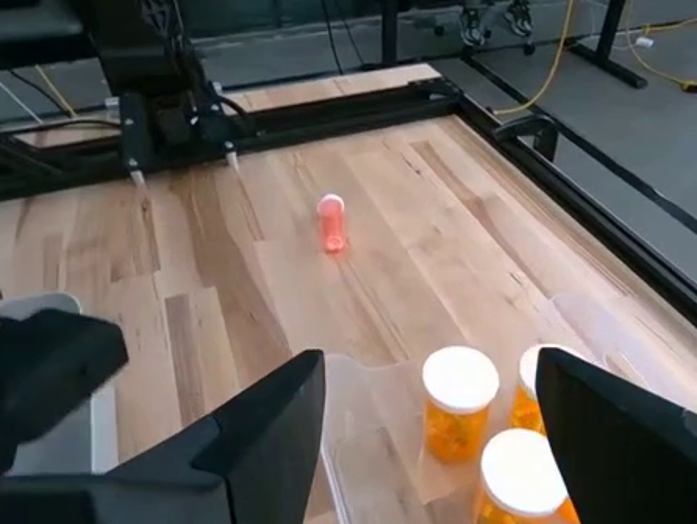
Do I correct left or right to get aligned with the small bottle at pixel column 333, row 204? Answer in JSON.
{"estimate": "left"}
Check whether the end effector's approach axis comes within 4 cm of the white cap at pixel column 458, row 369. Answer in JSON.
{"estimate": false}
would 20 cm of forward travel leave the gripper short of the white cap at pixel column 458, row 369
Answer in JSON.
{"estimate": false}
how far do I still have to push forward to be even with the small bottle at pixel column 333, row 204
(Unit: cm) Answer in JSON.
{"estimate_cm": 39.8}
